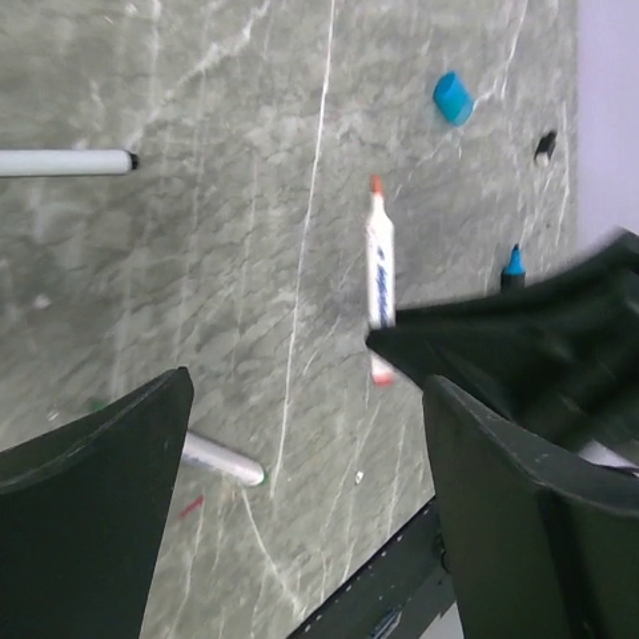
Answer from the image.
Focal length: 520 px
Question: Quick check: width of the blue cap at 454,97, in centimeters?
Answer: About 2.6 cm.

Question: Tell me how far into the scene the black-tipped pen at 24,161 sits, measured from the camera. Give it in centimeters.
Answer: About 19.4 cm.

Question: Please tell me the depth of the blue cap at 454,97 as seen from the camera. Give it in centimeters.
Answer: About 38.1 cm.

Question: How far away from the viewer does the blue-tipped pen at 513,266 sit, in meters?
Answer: About 0.486 m.

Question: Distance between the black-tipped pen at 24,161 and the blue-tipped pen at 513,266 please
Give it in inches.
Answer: About 16.1 in.

